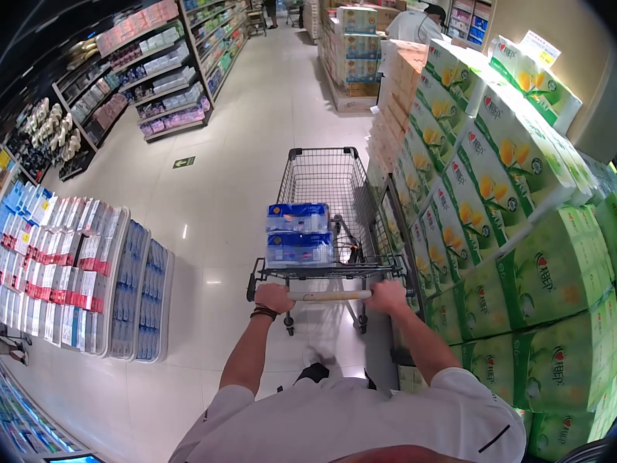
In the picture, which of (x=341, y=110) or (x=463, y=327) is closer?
(x=463, y=327)

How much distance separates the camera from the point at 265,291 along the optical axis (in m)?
0.638

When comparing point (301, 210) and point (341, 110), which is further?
point (341, 110)

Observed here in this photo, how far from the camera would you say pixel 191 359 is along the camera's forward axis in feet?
4.550

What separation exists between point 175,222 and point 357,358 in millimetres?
1887

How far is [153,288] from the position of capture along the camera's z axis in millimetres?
1404

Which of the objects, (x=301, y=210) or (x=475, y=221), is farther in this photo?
(x=301, y=210)

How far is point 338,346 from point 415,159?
1208 mm

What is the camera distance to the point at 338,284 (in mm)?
1617

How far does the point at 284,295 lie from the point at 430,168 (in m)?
0.697

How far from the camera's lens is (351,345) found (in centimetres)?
141.8

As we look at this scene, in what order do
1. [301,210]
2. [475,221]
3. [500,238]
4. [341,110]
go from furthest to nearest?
[341,110], [301,210], [475,221], [500,238]

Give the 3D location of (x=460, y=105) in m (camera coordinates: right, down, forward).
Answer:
(0.456, -0.385, 0.530)

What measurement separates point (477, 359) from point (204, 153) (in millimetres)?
2779

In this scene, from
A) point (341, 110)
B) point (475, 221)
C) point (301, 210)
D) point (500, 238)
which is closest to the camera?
point (500, 238)

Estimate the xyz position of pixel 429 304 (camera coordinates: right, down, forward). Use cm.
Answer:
(50.9, 30.2, 86.8)

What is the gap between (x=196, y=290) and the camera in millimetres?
1661

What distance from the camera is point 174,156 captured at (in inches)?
93.06

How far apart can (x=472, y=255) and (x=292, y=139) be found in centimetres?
224.6

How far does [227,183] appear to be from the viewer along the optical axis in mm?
2183

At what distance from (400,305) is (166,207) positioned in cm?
221.9

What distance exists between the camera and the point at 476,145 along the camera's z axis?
51.6 centimetres

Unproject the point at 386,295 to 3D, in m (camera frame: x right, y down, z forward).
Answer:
(0.218, 0.178, 0.621)
